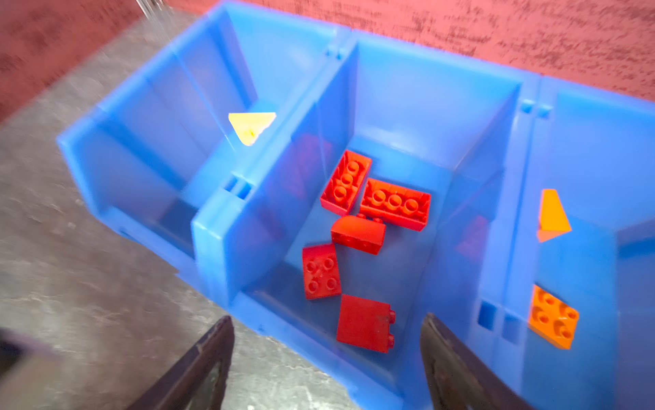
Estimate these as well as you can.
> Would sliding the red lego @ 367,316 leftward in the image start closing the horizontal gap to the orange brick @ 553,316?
no
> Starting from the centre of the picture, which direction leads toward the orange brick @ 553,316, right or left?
right
